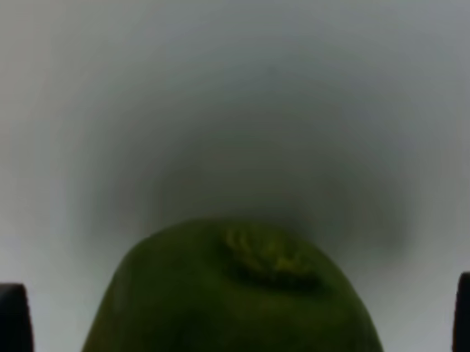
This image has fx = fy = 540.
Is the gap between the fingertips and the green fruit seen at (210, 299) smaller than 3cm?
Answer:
yes
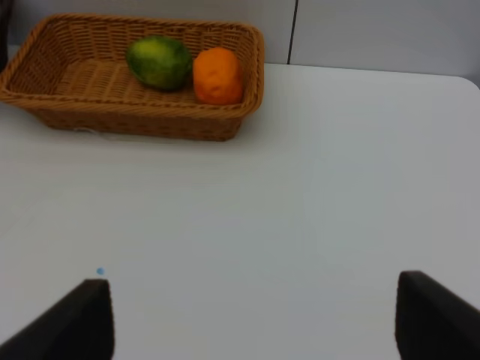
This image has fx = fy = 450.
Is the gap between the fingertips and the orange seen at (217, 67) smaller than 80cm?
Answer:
yes
